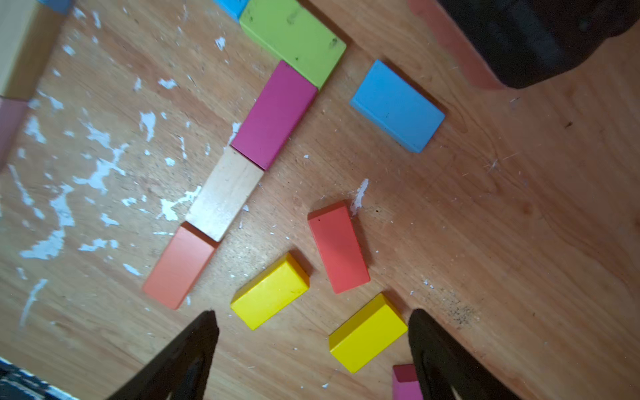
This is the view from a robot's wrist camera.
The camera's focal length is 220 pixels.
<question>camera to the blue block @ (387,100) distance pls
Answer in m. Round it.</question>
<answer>Its depth is about 0.15m.</answer>
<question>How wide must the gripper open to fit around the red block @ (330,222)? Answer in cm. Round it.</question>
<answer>Roughly 3cm.</answer>
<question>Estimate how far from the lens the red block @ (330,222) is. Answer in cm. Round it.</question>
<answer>It's roughly 16cm from the lens.</answer>
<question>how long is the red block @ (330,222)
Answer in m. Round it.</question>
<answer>close to 0.06m</answer>
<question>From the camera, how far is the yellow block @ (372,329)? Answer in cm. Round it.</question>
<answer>Looks like 18cm.</answer>
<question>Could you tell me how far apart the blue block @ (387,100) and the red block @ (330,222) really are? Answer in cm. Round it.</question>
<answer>Estimated: 9cm.</answer>
